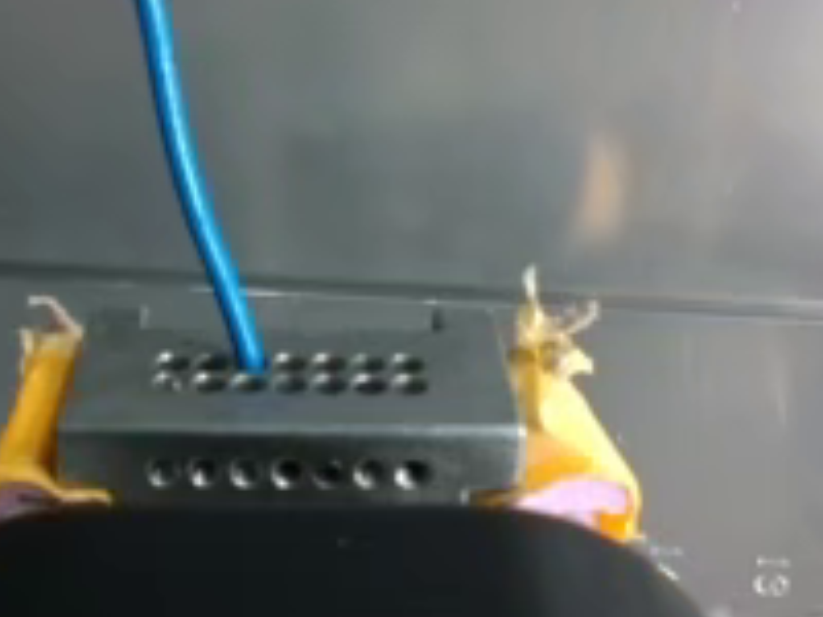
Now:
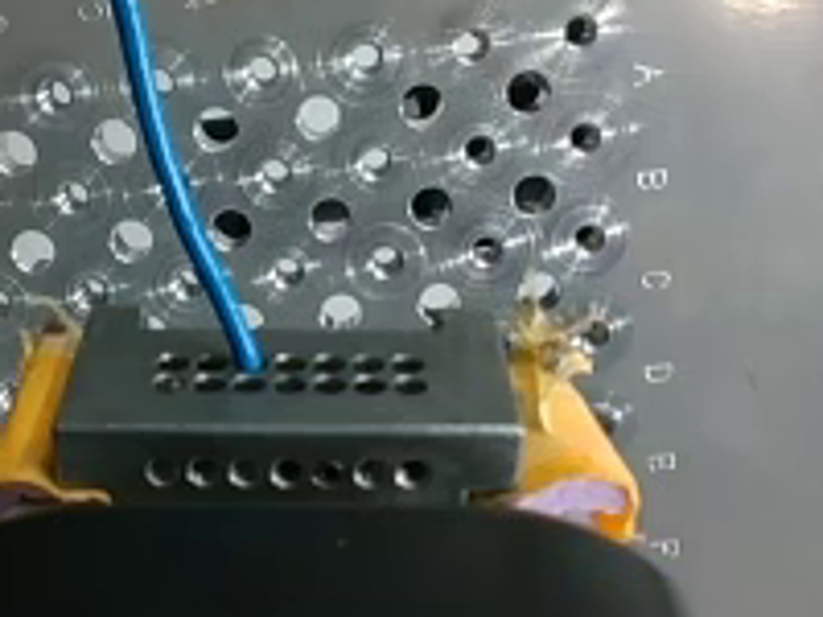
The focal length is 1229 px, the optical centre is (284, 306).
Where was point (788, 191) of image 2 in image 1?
out of view
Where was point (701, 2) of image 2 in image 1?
out of view
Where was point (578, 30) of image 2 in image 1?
out of view
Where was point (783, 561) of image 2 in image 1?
out of view
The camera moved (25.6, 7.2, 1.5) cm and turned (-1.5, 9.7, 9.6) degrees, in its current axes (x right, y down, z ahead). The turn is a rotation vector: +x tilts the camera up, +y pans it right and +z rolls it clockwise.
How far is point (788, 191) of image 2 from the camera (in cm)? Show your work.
Match in image 1: out of view, so can't triangulate
Estimated depth: about 24.0 cm
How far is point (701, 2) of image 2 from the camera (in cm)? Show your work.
Match in image 1: out of view, so can't triangulate
Estimated depth: about 22.9 cm
